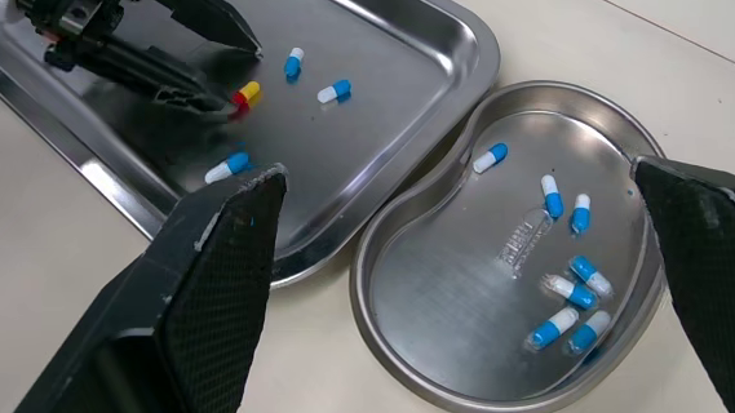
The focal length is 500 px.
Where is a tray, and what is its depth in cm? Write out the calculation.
Pixel: (448, 305)
Edge pixels: (432, 171), (627, 353)
Size in pixels = √((627 − 432)² + (353 − 171)²) = 267 px
True size ≈ 11.2 cm
Depth = focal length × true size ÷ size in pixels = 500 × 11.2 ÷ 267 = 21.0 cm
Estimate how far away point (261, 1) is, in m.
0.335
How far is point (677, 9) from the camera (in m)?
0.344
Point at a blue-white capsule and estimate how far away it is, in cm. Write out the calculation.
Pixel: (587, 334)
Edge pixels: (571, 351), (607, 314)
Size in pixels = √((607 − 571)² + (351 − 314)²) = 52 px
True size ≈ 2.3 cm
Depth = focal length × true size ÷ size in pixels = 500 × 2.3 ÷ 52 = 22.1 cm
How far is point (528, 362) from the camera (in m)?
0.209
